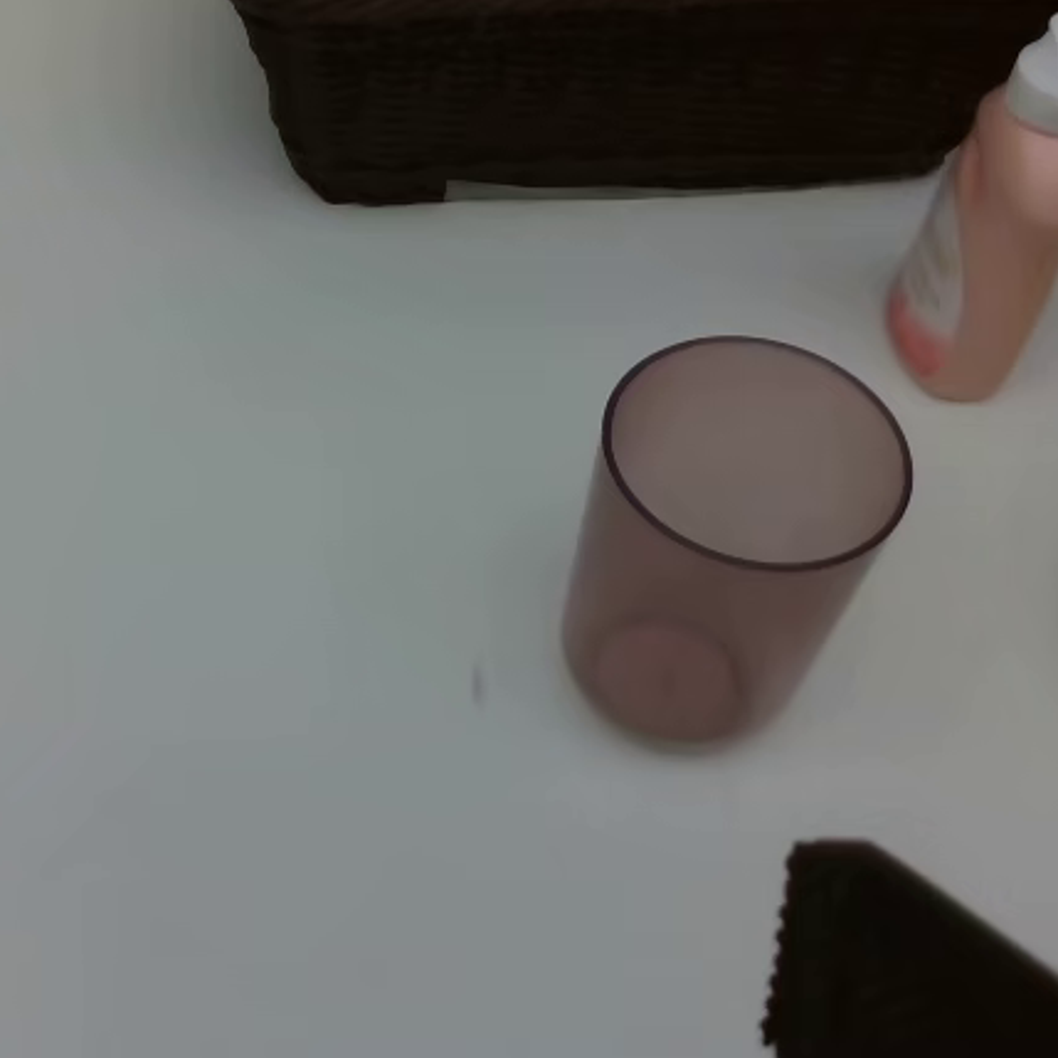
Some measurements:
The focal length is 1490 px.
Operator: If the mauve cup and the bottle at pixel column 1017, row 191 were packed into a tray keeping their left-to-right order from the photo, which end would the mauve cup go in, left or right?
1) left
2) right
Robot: 1
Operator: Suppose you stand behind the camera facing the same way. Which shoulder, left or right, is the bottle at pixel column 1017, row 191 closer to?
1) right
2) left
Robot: 1
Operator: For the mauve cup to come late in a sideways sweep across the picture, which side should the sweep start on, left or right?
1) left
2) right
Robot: 1
